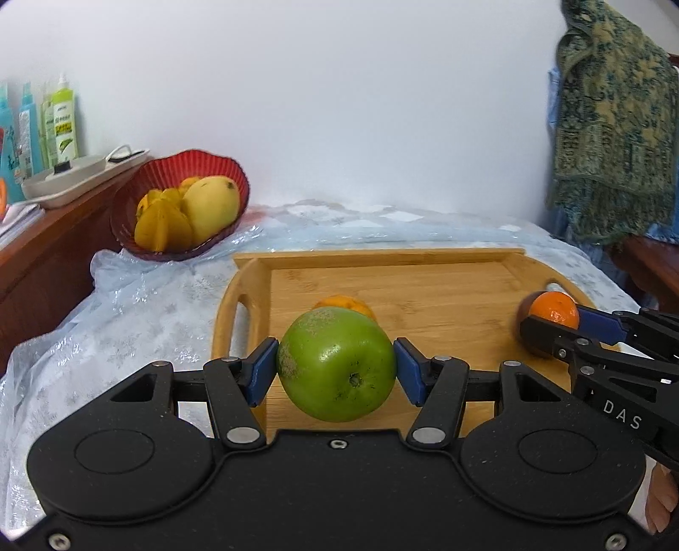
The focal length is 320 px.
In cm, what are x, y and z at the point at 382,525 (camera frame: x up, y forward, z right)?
(-4.1, 3.7, 0.7)

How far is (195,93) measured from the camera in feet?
1.69

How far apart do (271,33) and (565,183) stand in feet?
2.29

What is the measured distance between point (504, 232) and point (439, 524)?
54.2 cm

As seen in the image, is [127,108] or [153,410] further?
[127,108]

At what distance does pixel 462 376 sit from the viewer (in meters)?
0.09

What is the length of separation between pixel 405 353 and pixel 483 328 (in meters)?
0.19

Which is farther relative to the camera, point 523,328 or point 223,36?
point 223,36

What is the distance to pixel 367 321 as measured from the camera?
0.458 feet

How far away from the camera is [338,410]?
0.398 ft

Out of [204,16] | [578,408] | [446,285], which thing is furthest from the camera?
[204,16]

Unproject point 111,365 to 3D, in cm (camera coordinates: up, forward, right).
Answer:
(-9.0, 22.3, -20.6)

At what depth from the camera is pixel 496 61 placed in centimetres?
51.5

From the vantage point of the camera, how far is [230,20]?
0.45 m

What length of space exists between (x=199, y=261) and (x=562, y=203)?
703 millimetres

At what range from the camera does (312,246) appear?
41.8 cm

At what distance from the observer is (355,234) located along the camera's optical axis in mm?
448

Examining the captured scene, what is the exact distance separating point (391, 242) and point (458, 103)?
0.37 m

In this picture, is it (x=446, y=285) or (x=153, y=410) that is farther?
(x=446, y=285)

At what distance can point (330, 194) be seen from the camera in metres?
0.65

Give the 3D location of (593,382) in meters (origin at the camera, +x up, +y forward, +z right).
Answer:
(-0.049, 0.094, 0.107)

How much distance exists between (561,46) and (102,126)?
1077mm

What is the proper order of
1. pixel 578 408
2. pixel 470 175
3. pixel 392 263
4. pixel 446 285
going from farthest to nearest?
pixel 470 175, pixel 392 263, pixel 446 285, pixel 578 408
